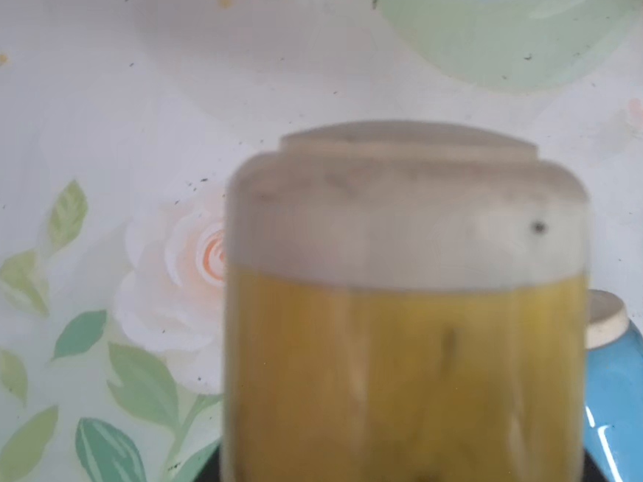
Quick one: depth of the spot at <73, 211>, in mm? 273 millimetres
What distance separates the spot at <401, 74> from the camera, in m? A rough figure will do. 0.27 metres
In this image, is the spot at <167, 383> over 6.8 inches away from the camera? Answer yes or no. Yes
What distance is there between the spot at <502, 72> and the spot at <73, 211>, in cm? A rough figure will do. 24 centimetres
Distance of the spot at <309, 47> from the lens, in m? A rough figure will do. 0.27 metres
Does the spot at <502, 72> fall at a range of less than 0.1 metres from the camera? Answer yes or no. No
